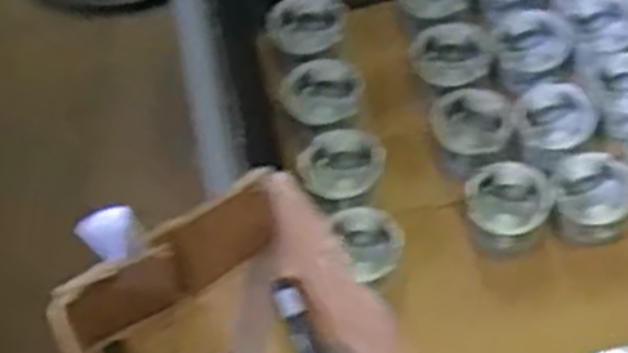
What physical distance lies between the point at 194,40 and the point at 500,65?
517 millimetres

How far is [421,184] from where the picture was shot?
1.302 metres

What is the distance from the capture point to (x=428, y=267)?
1141 mm

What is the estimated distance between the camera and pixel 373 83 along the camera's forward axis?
1.326 meters

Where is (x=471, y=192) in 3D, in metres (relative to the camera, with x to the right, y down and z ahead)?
(0.178, 0.018, 1.095)

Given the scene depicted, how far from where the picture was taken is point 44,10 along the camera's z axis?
5.476ft

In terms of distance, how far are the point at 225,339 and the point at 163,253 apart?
92 millimetres

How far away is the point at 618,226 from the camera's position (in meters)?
1.112

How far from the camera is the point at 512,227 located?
3.616ft

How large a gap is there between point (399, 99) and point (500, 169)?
0.246 metres

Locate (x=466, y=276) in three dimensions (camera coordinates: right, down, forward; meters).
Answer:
(0.178, 0.117, 1.134)

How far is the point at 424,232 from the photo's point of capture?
1.168 metres

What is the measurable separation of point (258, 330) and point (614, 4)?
76.7cm

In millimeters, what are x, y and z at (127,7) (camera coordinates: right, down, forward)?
(-304, -279, 1647)

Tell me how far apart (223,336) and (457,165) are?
567 mm

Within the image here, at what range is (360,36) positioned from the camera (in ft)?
4.345

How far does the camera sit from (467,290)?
1.129m

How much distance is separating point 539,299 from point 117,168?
73.4cm
